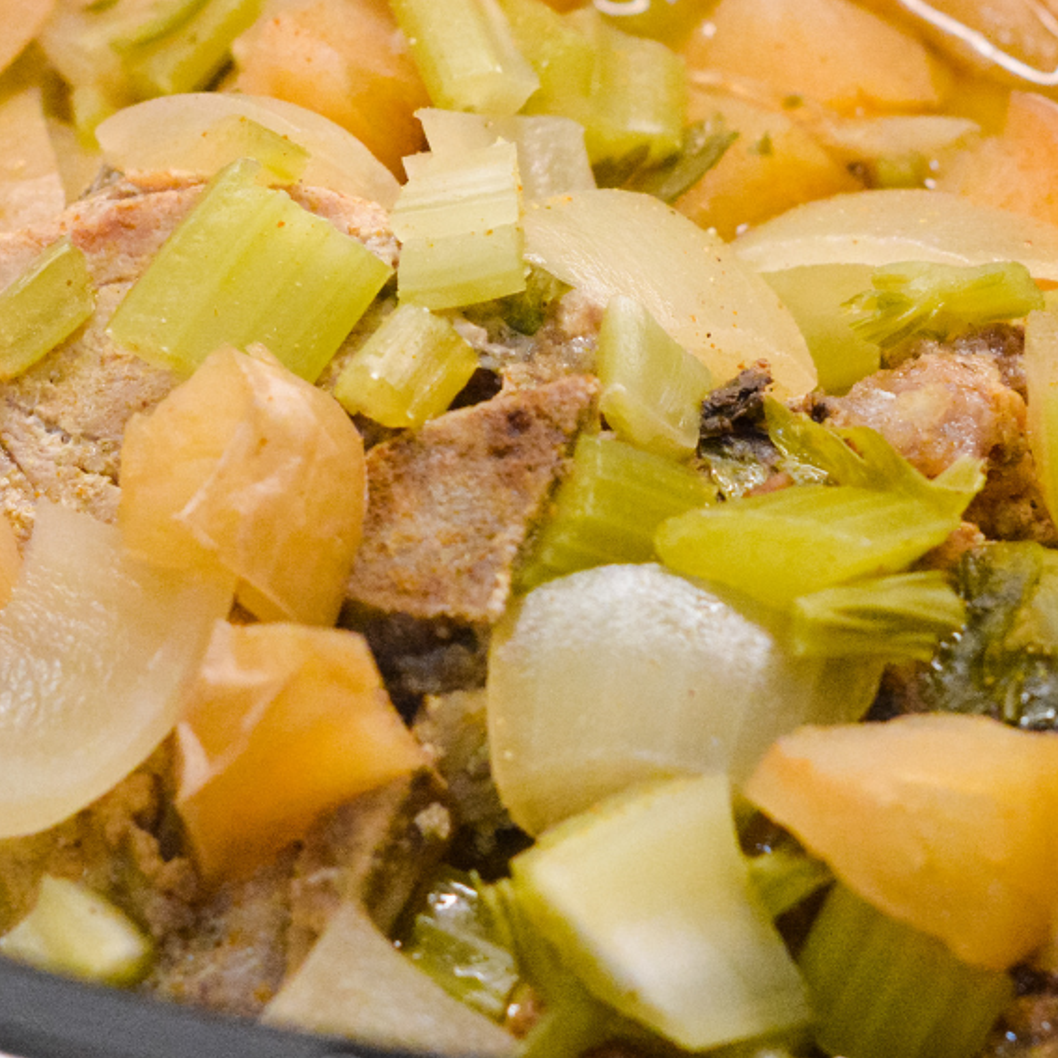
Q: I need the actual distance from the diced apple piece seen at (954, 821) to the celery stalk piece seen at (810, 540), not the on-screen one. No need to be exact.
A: 30 mm
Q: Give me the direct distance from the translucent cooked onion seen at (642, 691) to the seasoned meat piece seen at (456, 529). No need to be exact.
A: 25 mm
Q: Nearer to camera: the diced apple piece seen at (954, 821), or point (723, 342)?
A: the diced apple piece seen at (954, 821)
